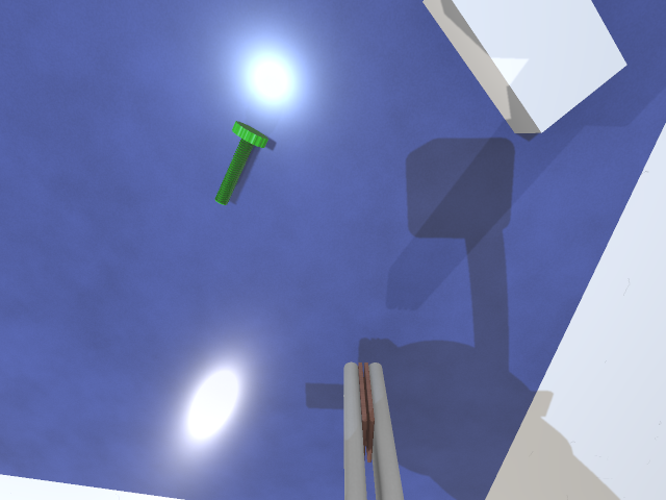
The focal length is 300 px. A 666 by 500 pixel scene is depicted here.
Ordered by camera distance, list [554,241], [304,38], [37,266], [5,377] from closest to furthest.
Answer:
[304,38], [554,241], [37,266], [5,377]

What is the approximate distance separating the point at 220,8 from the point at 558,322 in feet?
0.693

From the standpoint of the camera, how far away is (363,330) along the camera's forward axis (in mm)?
166

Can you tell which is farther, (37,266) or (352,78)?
(37,266)

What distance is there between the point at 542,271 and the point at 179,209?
180 millimetres

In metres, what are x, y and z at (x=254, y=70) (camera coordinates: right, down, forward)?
(-0.032, -0.073, 0.123)

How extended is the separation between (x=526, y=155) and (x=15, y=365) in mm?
309

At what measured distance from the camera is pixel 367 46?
11.8 cm

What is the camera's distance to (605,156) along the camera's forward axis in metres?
0.128

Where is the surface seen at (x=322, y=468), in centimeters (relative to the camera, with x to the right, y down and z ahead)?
(-0.8, 15.0, 20.8)

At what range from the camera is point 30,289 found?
0.168 metres

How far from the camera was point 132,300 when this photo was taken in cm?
16.7

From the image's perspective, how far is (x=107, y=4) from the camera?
11.8cm

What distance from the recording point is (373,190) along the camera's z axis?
13.8cm

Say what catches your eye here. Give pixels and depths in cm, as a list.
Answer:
- block (531,53): 10.0 cm
- bolt (239,158): 12.7 cm

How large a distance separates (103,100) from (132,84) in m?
0.016

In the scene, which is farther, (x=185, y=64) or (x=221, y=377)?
(x=221, y=377)

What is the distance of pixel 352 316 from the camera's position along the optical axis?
163 millimetres
